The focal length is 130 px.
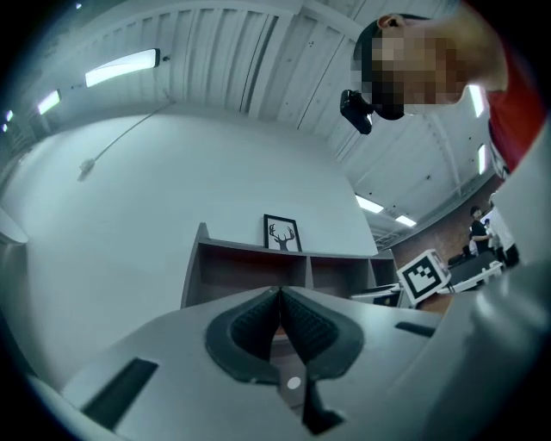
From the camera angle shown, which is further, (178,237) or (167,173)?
(167,173)

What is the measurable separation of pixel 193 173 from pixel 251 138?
0.59 meters

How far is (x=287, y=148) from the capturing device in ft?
3.32

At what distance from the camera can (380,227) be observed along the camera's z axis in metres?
3.17

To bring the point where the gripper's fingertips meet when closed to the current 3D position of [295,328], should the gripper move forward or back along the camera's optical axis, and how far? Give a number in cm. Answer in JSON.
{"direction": "back", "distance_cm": 2.9}

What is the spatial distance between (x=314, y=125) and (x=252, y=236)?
63.68 inches

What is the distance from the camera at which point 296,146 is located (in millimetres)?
1094

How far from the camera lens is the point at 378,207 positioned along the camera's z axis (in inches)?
79.97

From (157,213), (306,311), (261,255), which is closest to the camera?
(306,311)

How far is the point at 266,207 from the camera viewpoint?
601 millimetres

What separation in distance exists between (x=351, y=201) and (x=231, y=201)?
871 mm

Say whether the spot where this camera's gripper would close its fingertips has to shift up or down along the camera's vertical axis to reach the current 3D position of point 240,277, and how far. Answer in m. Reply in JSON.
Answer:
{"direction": "down", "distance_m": 0.134}

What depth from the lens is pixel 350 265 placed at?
0.54 m

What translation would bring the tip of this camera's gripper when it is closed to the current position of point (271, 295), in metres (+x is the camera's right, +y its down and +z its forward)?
(-0.012, 0.007, -0.014)

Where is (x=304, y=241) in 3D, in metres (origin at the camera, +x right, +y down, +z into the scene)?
(0.126, 0.095, 0.569)

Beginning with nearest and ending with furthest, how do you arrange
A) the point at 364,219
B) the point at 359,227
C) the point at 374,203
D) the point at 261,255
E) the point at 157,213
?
the point at 261,255, the point at 157,213, the point at 359,227, the point at 364,219, the point at 374,203

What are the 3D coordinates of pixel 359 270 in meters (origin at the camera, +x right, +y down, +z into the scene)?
(0.363, 0.220, 0.489)

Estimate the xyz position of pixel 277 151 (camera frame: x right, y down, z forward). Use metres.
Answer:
(0.012, -0.532, 0.927)

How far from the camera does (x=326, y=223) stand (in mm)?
685

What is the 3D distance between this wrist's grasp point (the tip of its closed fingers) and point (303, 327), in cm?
4.4

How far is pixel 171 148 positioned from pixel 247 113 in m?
1.07

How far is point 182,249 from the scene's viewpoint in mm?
381

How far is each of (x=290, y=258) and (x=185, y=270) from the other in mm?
337

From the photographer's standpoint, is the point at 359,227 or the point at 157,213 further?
the point at 359,227

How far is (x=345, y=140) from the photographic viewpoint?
1493 mm

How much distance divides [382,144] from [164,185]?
8.106 ft

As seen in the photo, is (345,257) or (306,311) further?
(345,257)
